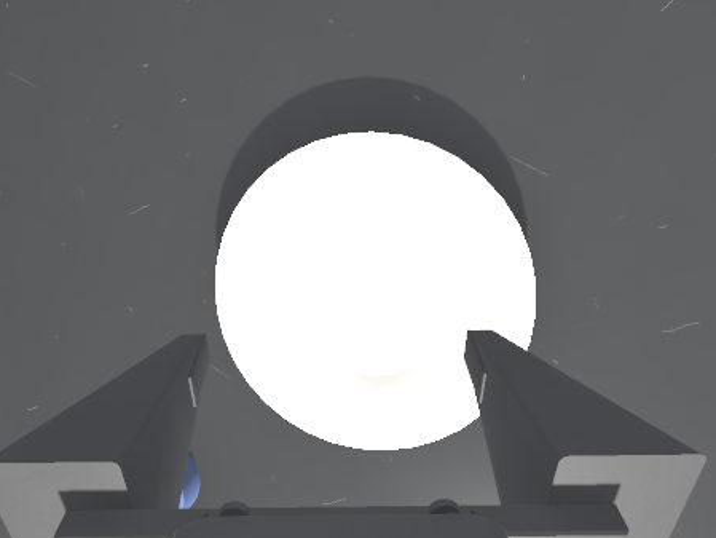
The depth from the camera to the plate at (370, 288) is 0.27 m.
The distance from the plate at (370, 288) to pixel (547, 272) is 0.08 m.
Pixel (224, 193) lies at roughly 0.28 m from the camera.
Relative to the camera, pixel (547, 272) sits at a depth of 0.25 m.
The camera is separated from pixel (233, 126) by 0.27 m.
